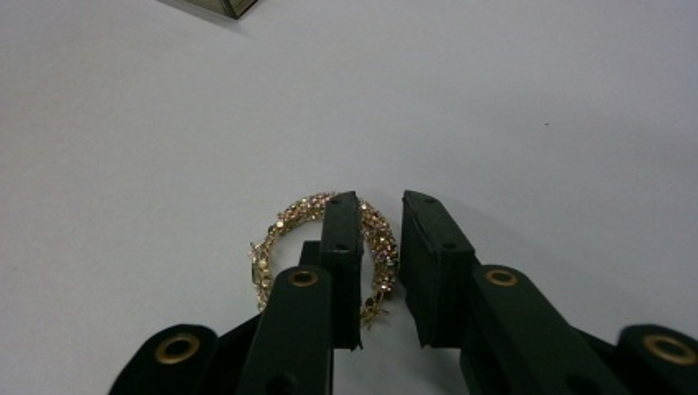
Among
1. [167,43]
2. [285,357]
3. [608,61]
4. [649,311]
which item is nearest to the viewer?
[285,357]

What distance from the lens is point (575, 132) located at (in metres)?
0.128

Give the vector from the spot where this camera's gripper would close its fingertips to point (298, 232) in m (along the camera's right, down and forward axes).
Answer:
(-0.025, 0.005, 0.005)

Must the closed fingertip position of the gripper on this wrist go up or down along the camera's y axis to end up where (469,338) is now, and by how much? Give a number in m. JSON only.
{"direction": "down", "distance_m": 0.021}

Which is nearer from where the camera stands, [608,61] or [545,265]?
[545,265]

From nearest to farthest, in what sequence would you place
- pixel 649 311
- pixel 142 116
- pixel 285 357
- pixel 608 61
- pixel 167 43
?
1. pixel 285 357
2. pixel 649 311
3. pixel 608 61
4. pixel 142 116
5. pixel 167 43

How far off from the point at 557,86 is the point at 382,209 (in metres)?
0.088

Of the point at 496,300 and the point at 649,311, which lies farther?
the point at 649,311

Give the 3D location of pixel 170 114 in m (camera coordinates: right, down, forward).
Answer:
(-0.080, -0.037, 0.161)

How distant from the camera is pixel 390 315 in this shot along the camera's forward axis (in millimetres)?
103

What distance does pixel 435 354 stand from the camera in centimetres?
10.0

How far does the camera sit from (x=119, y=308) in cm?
11.9

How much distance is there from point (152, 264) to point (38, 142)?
0.097 meters

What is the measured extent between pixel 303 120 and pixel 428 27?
76 mm

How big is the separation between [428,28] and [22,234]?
0.191m

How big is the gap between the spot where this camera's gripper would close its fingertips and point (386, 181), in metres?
0.021

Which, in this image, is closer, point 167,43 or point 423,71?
point 423,71

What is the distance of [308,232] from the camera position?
0.373 feet

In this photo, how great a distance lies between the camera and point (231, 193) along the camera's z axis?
5.32 inches

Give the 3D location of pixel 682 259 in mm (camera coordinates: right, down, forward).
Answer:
(97, 18, 103)

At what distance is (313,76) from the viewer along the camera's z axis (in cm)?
16.0

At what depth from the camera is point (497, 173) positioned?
0.408 feet

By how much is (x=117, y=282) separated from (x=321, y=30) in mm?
140

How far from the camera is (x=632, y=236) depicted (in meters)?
0.108

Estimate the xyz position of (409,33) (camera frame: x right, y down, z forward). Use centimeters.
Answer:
(2.8, -7.6, 16.6)

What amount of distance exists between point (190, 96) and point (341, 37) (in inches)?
3.01

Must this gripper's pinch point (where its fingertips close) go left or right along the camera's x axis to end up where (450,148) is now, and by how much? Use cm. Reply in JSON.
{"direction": "right", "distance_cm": 2.9}
